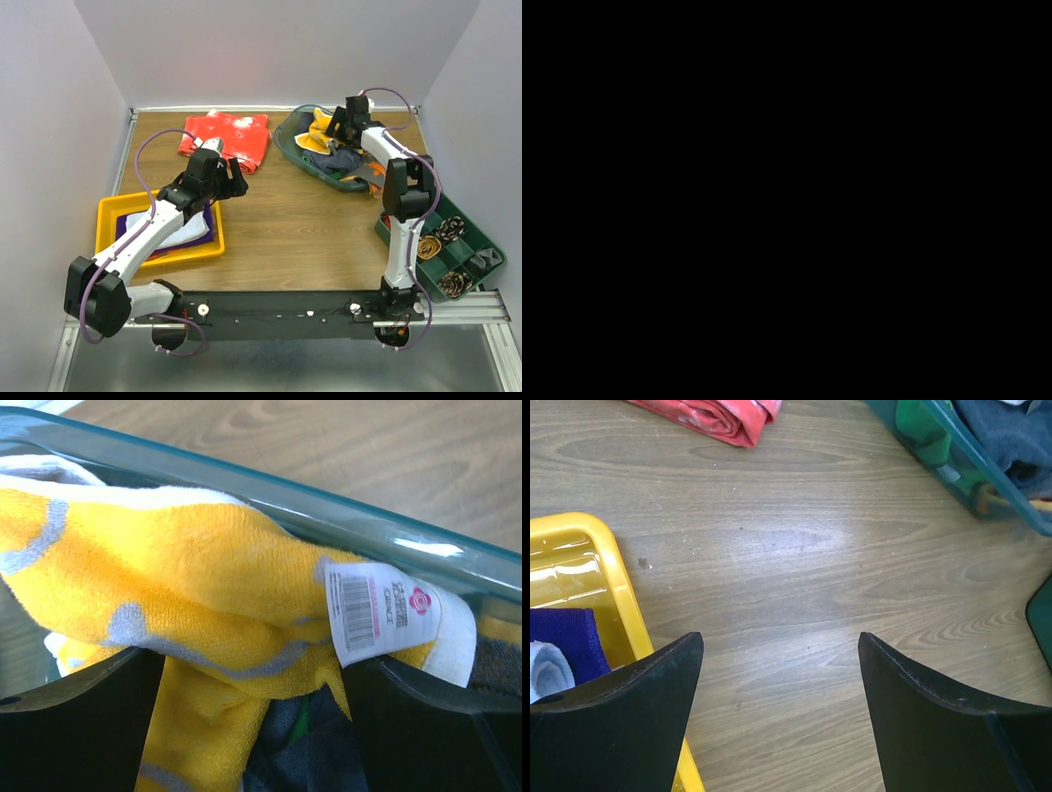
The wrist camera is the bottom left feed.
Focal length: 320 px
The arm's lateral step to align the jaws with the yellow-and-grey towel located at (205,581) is 1.3 cm left.
